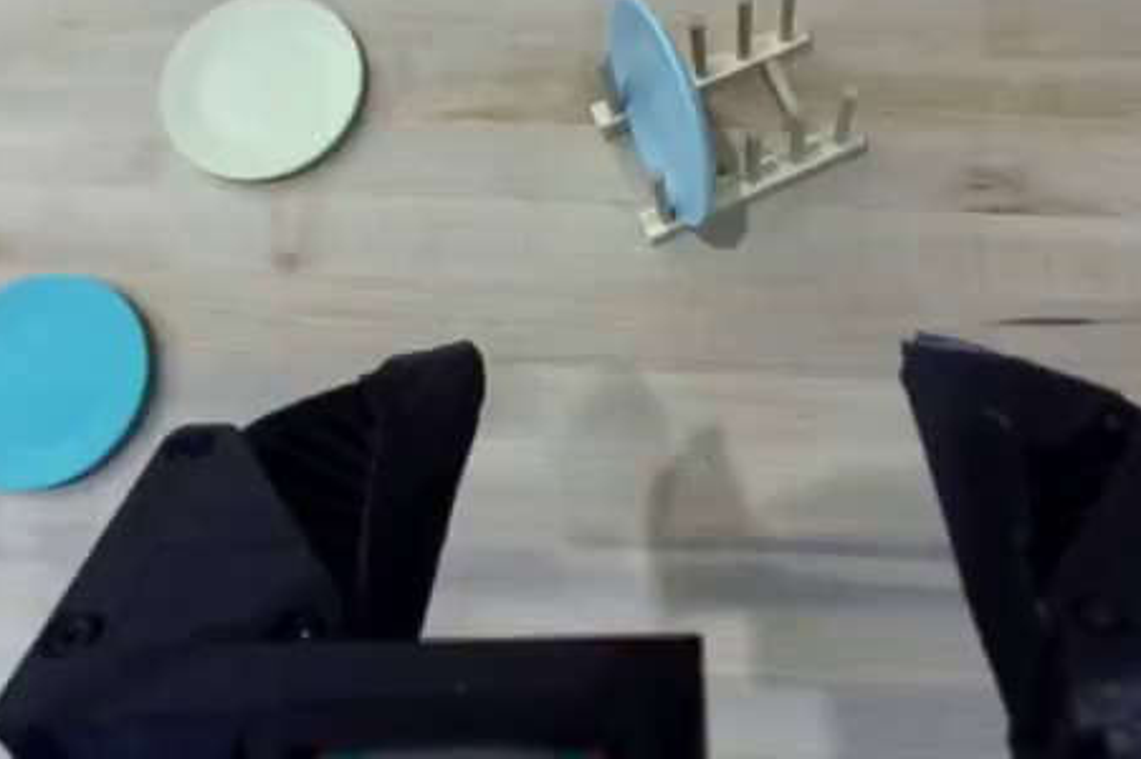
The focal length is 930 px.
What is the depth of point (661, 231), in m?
0.484
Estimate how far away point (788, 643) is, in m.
0.447
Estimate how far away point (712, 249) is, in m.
0.495
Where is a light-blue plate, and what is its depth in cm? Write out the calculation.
Position in the image: (44, 370)
Edge pixels: (41, 277), (41, 487)
Size in pixels = 487 − 277 = 210 px
Physical size ≈ 11.3 cm
Depth = focal length × physical size / size in pixels = 930 × 11.3 / 210 = 50.0 cm
